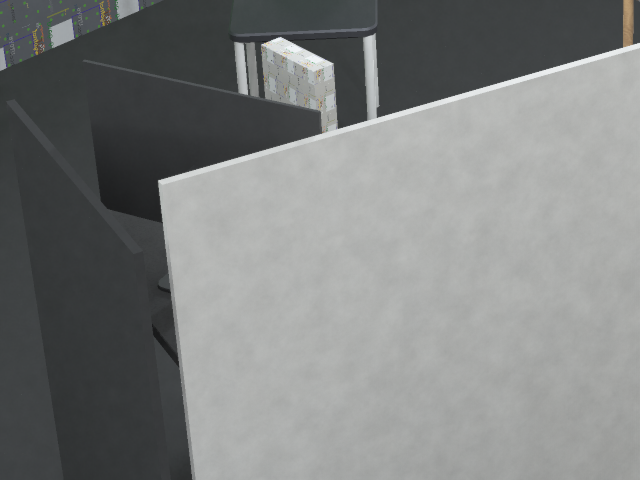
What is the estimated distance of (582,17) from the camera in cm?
735.8

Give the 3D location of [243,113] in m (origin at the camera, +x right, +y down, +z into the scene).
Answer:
(-0.153, -0.254, 4.339)

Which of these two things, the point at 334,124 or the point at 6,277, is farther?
the point at 6,277

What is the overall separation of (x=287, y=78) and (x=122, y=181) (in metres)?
0.503

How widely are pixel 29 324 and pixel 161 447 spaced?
1600mm

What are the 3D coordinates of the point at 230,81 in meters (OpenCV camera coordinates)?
(-0.294, -0.521, 7.107)

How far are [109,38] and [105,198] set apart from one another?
2.863 m

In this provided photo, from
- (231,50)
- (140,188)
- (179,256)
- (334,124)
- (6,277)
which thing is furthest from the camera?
(231,50)

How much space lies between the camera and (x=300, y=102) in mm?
4876

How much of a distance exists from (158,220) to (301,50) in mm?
560

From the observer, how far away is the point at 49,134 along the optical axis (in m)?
6.864

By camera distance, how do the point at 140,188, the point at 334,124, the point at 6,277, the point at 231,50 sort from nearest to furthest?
the point at 140,188
the point at 334,124
the point at 6,277
the point at 231,50

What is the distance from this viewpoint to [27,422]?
18.089 feet

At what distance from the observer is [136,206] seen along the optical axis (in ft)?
15.172

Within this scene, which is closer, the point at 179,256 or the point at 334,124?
the point at 179,256

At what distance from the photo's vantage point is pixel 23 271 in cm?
615.3

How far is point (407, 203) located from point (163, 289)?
0.572 metres

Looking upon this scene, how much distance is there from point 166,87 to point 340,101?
255.3 centimetres

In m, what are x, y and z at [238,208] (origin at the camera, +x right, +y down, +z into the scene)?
(-0.159, -0.061, 4.215)

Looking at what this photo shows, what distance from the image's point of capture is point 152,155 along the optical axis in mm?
4527

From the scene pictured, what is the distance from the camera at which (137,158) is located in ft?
14.941

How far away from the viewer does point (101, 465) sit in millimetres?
4876
